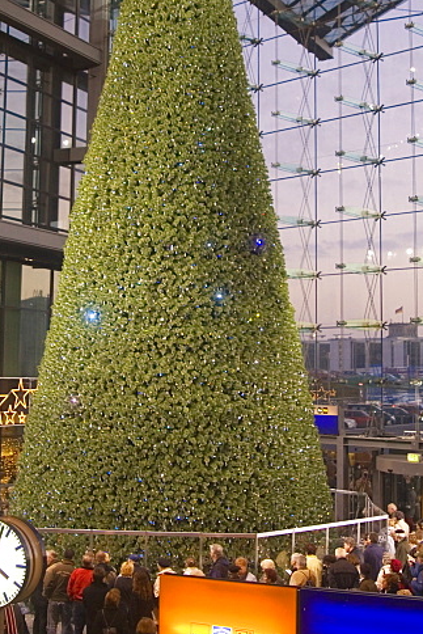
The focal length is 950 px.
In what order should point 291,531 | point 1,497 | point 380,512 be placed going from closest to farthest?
point 291,531
point 380,512
point 1,497

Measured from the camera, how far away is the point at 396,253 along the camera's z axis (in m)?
25.8

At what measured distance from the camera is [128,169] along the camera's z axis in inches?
489

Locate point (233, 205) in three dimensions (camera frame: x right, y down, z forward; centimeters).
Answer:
(29, -147, 1238)

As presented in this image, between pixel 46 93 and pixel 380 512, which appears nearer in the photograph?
pixel 380 512

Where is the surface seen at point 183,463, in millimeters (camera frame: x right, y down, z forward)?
(-332, 1750, 11826)

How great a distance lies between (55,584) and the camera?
10848 mm

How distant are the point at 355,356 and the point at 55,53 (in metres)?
12.1

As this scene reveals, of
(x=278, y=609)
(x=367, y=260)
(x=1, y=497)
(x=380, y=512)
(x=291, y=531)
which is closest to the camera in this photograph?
(x=278, y=609)

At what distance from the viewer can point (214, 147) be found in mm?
12357

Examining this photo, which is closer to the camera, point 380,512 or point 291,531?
point 291,531

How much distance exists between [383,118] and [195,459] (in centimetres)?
1709

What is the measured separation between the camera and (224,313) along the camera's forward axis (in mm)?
12191

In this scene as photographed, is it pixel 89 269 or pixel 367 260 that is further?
pixel 367 260

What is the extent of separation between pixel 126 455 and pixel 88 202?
133 inches

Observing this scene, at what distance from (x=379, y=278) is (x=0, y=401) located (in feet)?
34.6

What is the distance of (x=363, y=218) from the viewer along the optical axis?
26777mm

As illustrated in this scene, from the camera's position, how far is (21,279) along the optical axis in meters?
26.4

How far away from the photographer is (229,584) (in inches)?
223

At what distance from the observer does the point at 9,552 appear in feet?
21.1

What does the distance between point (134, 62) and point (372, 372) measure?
49.9ft

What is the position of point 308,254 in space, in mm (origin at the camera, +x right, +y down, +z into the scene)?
(2892, -1868, 28322)

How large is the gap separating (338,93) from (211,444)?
716 inches
